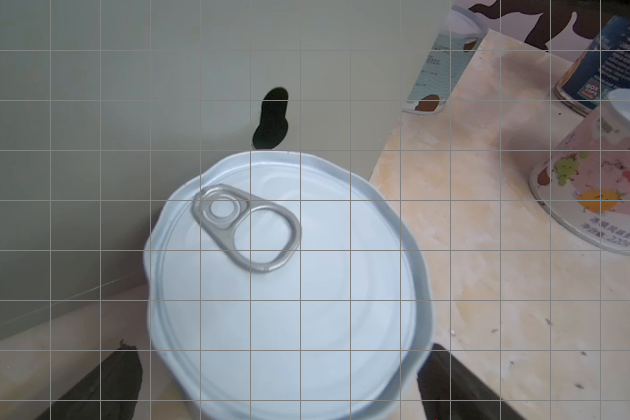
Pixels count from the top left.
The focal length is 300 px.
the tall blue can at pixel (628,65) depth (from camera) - 264 millimetres
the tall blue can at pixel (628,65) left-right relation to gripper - right
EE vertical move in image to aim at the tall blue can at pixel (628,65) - up
